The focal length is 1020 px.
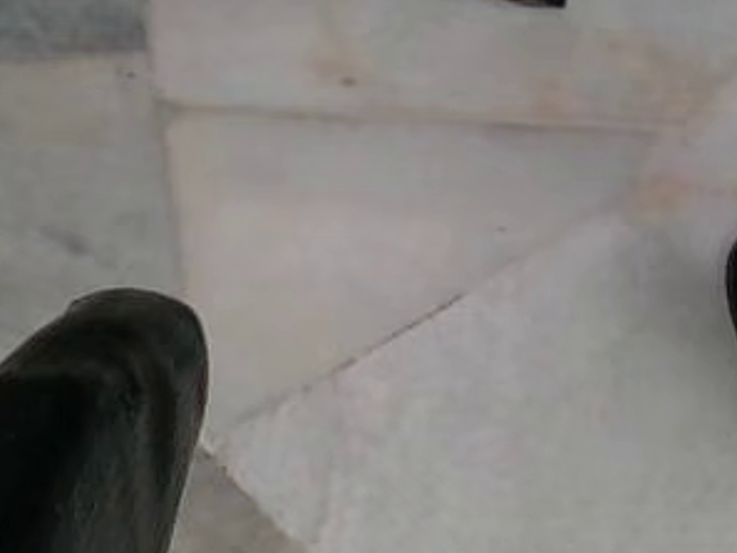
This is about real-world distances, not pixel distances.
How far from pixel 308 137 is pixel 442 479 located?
0.814ft

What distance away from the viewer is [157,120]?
0.726 metres

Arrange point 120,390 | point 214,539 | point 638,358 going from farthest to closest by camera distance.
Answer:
1. point 214,539
2. point 638,358
3. point 120,390

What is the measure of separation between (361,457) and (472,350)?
4.22 inches

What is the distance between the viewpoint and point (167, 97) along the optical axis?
0.723 meters

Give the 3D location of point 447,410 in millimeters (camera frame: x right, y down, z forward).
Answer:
(55, 89, 673)

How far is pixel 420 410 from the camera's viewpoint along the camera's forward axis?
0.678 meters

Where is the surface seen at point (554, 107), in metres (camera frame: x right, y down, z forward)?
(0.122, -0.109, 0.646)

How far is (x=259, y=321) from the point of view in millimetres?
710

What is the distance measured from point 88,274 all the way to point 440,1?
318 millimetres

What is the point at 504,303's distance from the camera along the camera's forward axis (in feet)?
2.163

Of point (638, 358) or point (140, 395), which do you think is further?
point (638, 358)

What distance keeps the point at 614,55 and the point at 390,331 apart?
0.763 ft

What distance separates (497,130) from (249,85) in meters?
0.176

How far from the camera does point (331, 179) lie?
69.1 centimetres

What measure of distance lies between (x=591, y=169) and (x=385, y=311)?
166 millimetres

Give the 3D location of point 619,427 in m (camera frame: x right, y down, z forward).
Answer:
(0.163, 0.098, 0.641)

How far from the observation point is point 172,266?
72.8 centimetres

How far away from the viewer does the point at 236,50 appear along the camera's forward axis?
0.706 m

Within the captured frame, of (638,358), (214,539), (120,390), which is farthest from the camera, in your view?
(214,539)

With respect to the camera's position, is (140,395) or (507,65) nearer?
(140,395)

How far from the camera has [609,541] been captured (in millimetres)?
645
